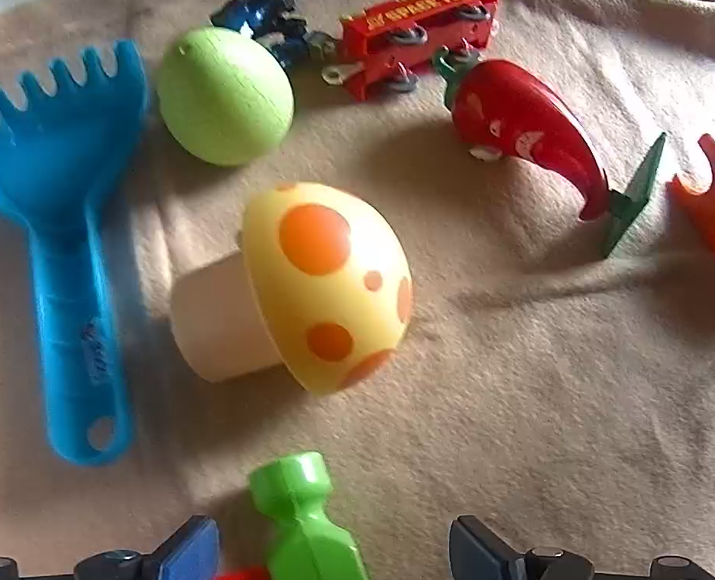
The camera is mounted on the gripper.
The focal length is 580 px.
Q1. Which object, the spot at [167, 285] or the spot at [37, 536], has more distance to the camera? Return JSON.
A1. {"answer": "spot at [167, 285]"}

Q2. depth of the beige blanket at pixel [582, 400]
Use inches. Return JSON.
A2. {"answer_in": 8}

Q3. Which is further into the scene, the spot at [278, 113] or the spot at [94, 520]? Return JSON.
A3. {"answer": "spot at [278, 113]"}

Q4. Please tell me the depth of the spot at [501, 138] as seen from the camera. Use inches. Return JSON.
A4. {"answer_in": 9}

